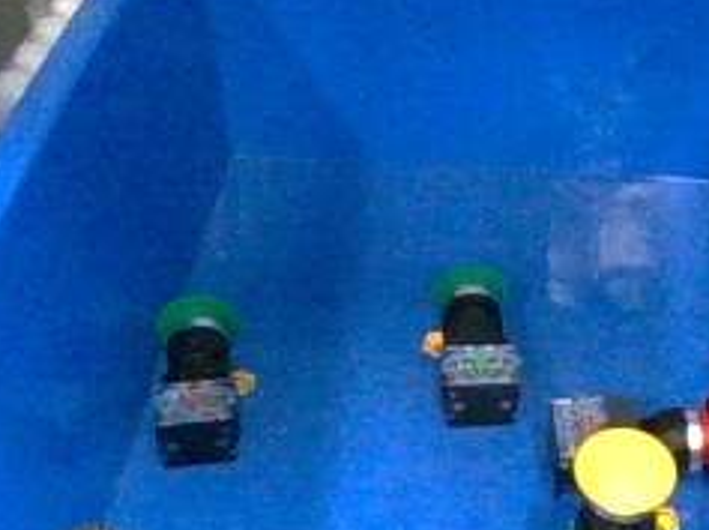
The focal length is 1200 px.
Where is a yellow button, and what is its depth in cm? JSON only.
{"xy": [623, 474], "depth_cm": 46.4}
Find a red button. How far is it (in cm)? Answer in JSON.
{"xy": [707, 438], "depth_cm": 55.1}
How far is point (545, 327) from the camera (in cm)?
63.9
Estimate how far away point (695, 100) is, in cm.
71.8
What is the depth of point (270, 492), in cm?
54.2
